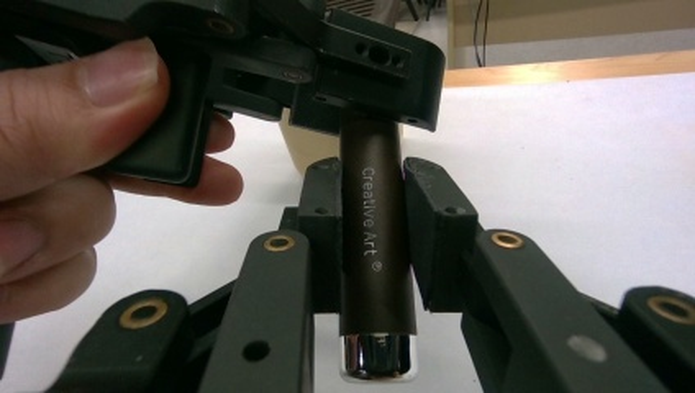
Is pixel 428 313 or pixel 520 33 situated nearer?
pixel 428 313

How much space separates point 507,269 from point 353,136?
0.053m

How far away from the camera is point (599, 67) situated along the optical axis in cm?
39.8

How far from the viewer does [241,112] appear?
136mm

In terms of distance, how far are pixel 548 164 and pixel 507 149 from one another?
34mm

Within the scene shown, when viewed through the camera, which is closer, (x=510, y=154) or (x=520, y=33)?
(x=510, y=154)

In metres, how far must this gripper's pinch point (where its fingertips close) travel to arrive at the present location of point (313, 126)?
0.043

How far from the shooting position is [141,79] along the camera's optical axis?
8.7cm

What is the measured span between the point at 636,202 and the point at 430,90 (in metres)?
0.187

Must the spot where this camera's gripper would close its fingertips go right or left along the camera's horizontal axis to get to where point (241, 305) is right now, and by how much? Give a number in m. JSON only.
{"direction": "left", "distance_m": 0.025}

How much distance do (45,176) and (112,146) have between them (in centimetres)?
1.6

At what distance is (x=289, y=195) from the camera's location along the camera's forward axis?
0.967ft

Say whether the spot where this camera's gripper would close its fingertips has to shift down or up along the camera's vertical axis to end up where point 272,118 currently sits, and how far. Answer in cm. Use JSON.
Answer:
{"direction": "up", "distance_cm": 3.7}

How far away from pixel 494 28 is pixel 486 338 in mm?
1613

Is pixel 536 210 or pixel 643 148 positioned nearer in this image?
pixel 536 210

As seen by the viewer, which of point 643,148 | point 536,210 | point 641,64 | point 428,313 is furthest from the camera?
point 641,64

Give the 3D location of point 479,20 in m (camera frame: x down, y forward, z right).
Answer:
(-0.700, 1.409, 0.527)

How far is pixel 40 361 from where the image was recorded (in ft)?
0.705

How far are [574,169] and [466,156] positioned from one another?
0.248 ft

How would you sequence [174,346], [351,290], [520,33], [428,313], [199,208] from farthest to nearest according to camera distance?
[520,33], [199,208], [428,313], [351,290], [174,346]

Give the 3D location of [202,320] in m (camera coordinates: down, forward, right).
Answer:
(0.023, 0.066, -0.027)

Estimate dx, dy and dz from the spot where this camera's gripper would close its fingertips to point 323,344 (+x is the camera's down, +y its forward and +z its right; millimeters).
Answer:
(71, 74, -21)

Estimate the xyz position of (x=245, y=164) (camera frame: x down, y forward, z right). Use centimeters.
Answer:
(-3.1, 34.9, -10.0)

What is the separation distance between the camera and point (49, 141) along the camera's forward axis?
0.261ft

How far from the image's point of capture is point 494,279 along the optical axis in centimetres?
6.3

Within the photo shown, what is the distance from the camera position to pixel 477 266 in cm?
7.0

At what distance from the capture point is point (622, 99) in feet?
1.002
